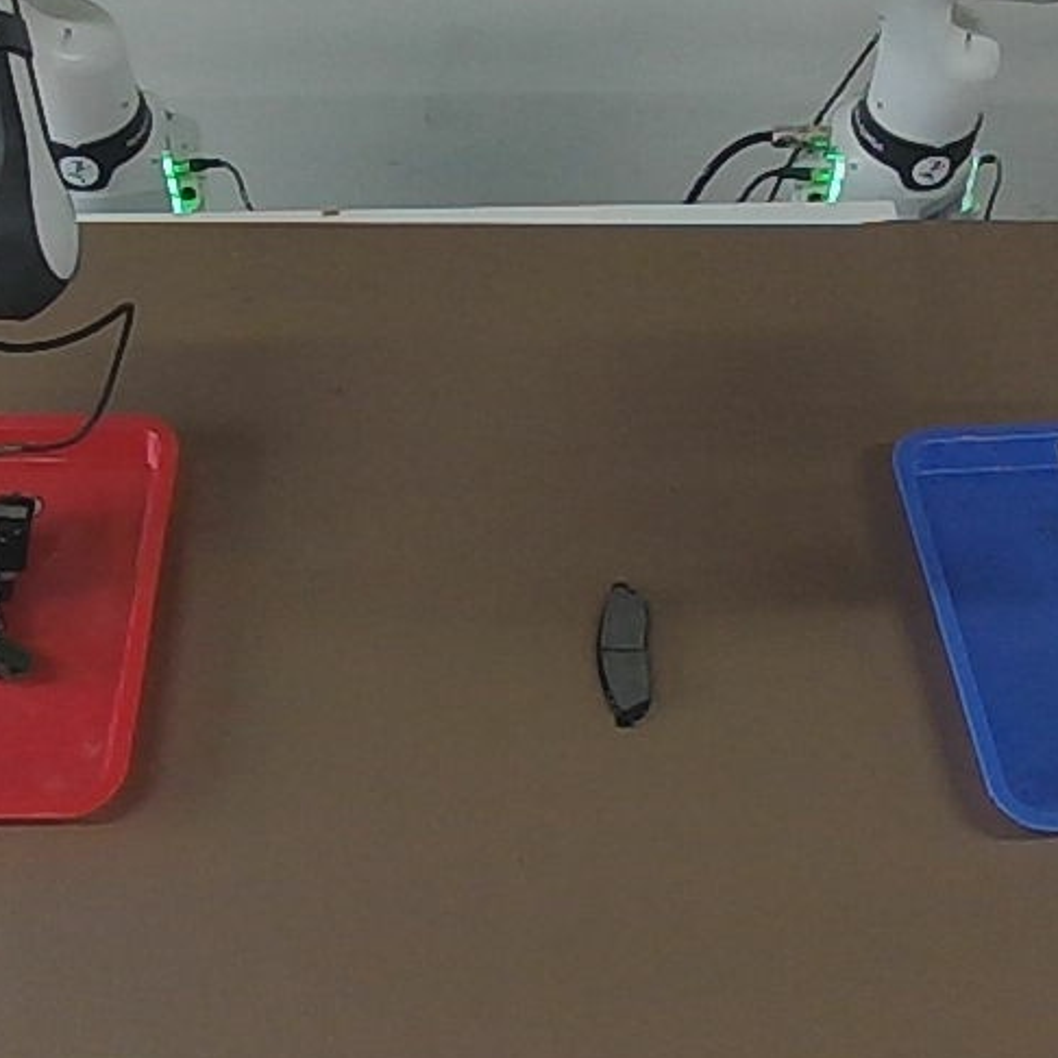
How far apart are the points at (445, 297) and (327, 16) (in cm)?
76.9
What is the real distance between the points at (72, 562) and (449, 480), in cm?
29.6
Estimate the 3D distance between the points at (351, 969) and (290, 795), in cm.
12.7
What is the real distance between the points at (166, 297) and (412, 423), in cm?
26.1
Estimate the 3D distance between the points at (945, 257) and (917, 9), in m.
0.220
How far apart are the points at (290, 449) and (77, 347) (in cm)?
21.8
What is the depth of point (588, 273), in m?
1.207
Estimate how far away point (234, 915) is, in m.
0.870
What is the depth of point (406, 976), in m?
0.849
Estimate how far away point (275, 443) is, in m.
1.092
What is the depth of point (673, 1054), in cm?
82.4
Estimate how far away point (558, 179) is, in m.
2.042
